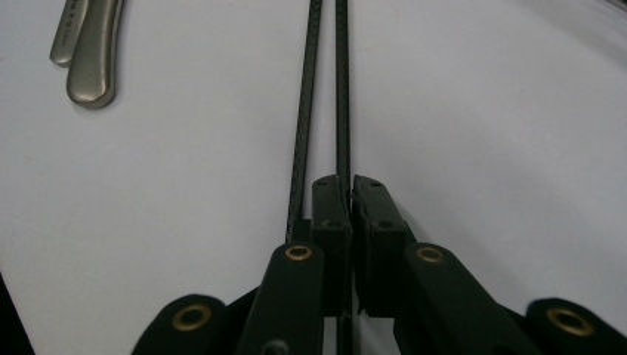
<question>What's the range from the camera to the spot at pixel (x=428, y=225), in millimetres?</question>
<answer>That's 106mm.</answer>
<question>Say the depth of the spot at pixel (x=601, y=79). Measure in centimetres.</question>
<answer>It's roughly 12.4cm from the lens.</answer>
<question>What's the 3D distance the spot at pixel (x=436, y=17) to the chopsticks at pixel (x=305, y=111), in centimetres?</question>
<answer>Somewhere around 7.5cm.</answer>
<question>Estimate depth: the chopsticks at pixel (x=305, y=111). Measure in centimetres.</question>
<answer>It's about 12.5cm away.</answer>
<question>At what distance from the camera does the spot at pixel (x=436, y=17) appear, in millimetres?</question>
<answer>Around 141mm.</answer>
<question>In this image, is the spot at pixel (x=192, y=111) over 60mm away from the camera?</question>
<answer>yes</answer>
